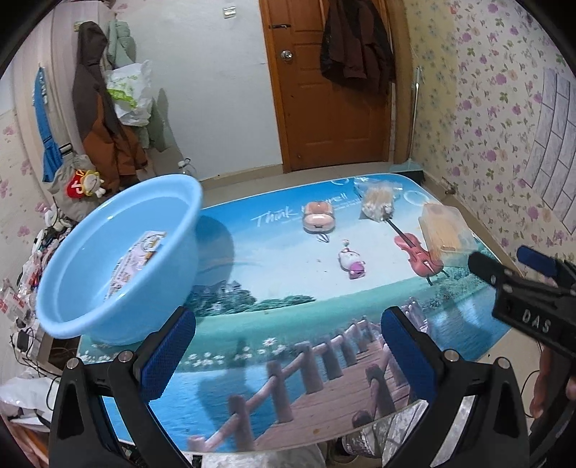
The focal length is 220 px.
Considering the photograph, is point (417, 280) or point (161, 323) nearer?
point (161, 323)

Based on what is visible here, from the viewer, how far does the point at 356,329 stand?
18.4 centimetres

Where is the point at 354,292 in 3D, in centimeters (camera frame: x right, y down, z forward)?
(6.8, 5.0, 21.5)

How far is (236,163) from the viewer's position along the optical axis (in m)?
1.574

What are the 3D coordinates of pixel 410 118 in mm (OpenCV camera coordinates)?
(873, -888, 1205)

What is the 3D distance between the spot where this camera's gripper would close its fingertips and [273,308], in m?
0.089

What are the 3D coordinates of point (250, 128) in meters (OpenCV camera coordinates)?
(-0.264, -0.820, 1.408)

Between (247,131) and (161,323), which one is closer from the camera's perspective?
(161,323)

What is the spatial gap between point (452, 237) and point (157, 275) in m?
0.312

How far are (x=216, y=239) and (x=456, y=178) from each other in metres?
1.436

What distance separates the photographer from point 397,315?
9.2 centimetres

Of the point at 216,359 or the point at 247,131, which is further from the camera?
the point at 247,131

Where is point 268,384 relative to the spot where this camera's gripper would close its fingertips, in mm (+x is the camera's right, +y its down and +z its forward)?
(-16, 81, 25)

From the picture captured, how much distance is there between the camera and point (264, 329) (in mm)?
197

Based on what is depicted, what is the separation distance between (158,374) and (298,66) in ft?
5.367

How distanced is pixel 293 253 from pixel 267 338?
0.365 feet

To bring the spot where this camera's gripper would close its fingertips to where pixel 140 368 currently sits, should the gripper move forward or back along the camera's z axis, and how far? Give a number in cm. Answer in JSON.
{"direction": "back", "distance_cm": 7.5}

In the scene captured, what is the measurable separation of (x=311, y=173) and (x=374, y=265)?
59.33 inches

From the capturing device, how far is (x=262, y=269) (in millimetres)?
256

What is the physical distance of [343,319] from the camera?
0.194 meters

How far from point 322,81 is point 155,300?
5.299ft

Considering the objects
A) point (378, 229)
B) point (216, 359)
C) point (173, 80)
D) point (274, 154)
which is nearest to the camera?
point (216, 359)

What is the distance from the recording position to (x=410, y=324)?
8.4 cm

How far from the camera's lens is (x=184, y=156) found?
1.437 metres

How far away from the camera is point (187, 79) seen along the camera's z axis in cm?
106.0

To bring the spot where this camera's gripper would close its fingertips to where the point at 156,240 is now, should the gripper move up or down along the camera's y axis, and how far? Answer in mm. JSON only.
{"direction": "up", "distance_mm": 39}

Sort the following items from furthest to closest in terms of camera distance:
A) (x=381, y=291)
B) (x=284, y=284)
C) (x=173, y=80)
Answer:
(x=173, y=80) → (x=284, y=284) → (x=381, y=291)
